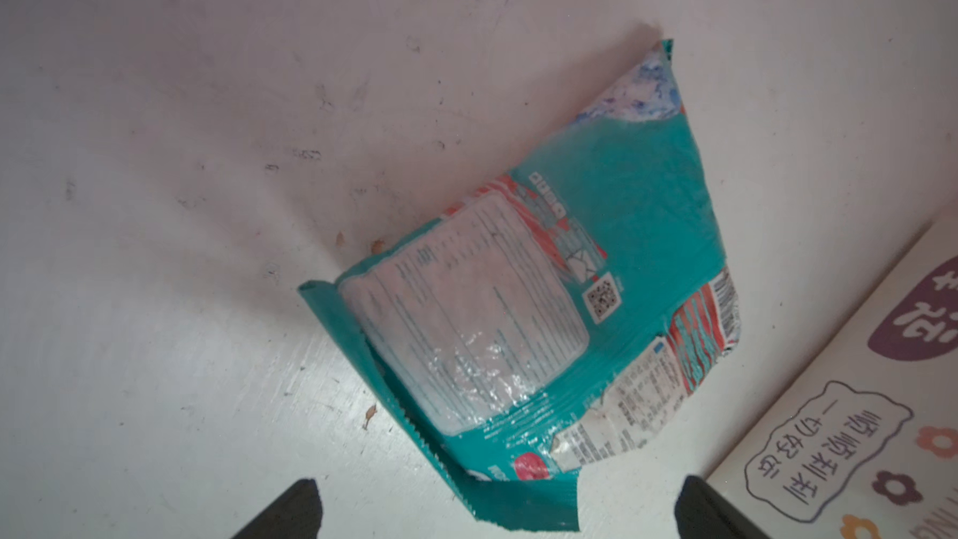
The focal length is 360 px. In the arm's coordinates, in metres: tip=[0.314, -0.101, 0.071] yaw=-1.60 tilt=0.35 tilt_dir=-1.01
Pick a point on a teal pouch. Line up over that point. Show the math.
Teal pouch: pixel (493, 356)
Spot straight below the gripper: (467, 448)
Offset right in the image ≈ 0.007 m
Offset up in the image ≈ 0.030 m
Image right, in the arm's axes = (cos(yaw), sin(yaw)) = (cos(-1.60), sin(-1.60)) = (-0.029, -1.000)
Image up, in the arm's axes = (-sin(yaw), cos(yaw)) = (1.000, -0.029)
Move = offset right * image right + offset up * image up = 0.007 * (-0.029, -1.000) + 0.030 * (1.000, -0.029) = (0.030, -0.008) m
Goal = tip + move = (0.314, -0.101) + (0.030, -0.008) = (0.344, -0.109) m
Length of the move = sqrt(0.030^2 + (-0.008)^2) = 0.031 m
Lined up before moving (within 0.02 m)? 0.031 >= 0.02, so no
